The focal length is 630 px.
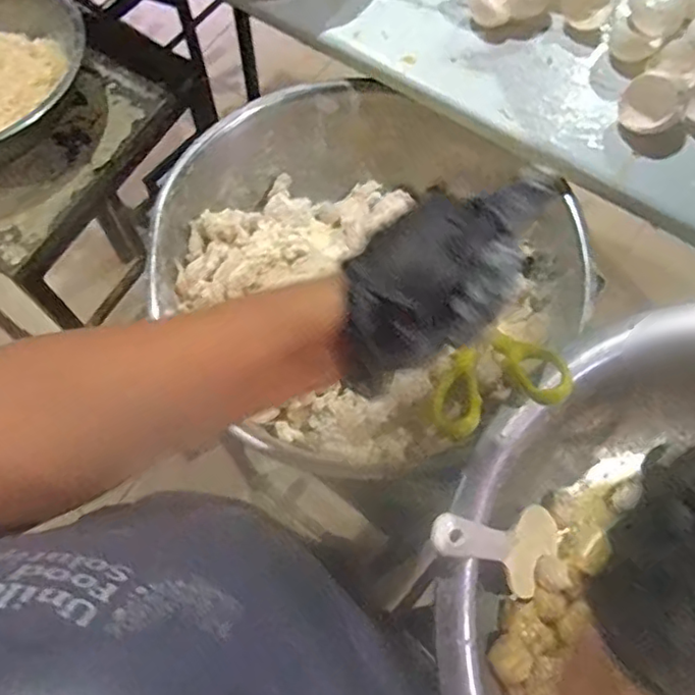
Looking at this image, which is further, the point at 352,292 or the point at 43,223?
the point at 43,223

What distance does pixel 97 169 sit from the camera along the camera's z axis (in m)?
0.618

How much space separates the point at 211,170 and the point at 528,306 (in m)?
0.271

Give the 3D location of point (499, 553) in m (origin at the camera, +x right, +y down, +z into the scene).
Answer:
(0.094, 0.127, 0.387)

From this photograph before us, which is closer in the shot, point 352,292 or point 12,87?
point 352,292

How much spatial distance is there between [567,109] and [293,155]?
223mm

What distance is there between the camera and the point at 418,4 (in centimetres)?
50.3

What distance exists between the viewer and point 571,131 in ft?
1.494

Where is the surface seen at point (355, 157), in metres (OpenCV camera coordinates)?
(0.007, -0.171, 0.564)

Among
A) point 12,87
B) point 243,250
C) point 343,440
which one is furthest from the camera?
point 12,87

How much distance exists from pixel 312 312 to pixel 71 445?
0.126m

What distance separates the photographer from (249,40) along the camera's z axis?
122.6 cm

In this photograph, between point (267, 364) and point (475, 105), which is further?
point (475, 105)

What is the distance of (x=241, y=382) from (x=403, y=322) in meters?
0.082

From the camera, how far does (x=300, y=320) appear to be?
0.295 meters

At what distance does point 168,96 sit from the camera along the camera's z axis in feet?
2.139

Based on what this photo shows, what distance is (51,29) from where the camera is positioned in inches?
25.88

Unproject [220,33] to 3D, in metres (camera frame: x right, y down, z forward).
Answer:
(-0.348, -0.863, 1.724)

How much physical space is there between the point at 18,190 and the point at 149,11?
0.700 m

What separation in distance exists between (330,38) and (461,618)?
0.424 m

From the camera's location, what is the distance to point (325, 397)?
0.430 metres

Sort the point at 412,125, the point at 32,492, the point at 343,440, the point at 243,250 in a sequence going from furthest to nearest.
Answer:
the point at 412,125 → the point at 243,250 → the point at 343,440 → the point at 32,492

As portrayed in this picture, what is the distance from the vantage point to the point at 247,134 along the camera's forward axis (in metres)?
0.501
